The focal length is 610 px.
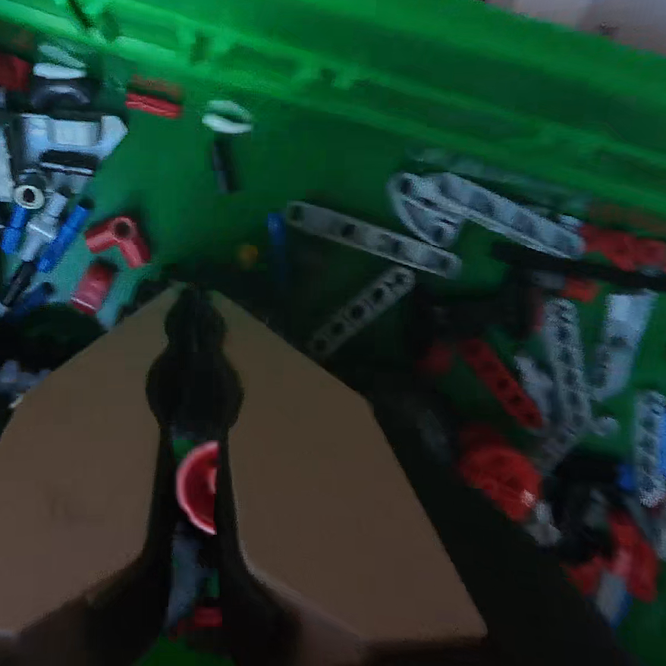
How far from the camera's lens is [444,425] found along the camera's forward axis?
0.19 metres

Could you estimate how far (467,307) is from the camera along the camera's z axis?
202 mm

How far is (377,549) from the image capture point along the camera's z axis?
2.98 inches

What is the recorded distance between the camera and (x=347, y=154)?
0.615 ft

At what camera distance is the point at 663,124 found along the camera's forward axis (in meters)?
0.11

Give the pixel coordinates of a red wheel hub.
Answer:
[199,488]

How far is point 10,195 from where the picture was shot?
0.16 meters

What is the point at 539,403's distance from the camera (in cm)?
22.0

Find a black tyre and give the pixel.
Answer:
(45,332)

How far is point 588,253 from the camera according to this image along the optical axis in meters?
0.21
